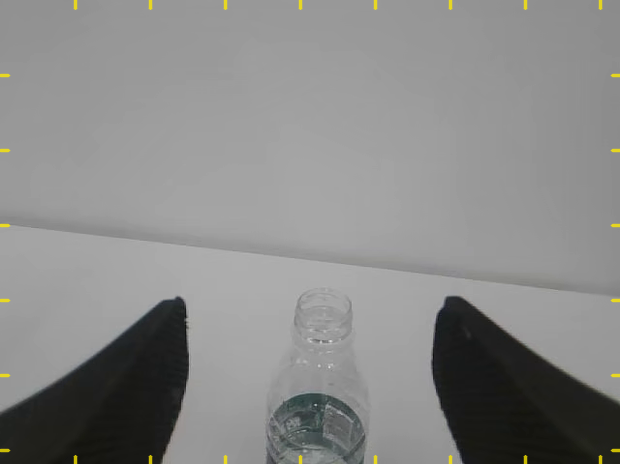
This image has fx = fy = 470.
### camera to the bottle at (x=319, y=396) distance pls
Around 251 mm.

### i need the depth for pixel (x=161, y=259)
Around 568 mm.

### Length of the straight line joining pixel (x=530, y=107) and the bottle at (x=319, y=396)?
Around 370 mm.

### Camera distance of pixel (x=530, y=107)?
Around 476 mm.

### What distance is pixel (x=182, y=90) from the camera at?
Around 511 mm.

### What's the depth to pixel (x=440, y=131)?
Around 499 mm.

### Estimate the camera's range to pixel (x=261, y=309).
Around 494 mm.

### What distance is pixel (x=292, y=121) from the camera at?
Around 513 mm.

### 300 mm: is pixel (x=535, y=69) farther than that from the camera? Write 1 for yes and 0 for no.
1

